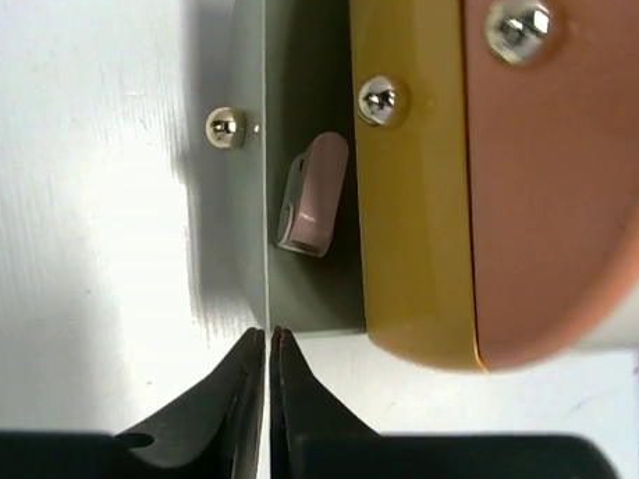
In terms of distance from the camera, by what margin does the point at (510, 404) exceed the point at (0, 410)? (in centimetres) Digits only.
Answer: 13.9
Need to know the nearer one: the point at (238, 318) or the point at (604, 88).
Answer: point at (604, 88)
Of the point at (74, 378) and the point at (269, 119), which lies nearer to the camera?
Answer: point at (269, 119)
From where this photo was taken, how far away is the point at (522, 52)? (in centimetres) Digits only.
Answer: 17.1
How far does the point at (522, 52) sit from the point at (74, 378)? (in centimetres) Digits only.
Answer: 27.7
Tell me the distance between the point at (604, 88) and the point at (510, 404). (in centimetres) Digits only.
Answer: 33.2
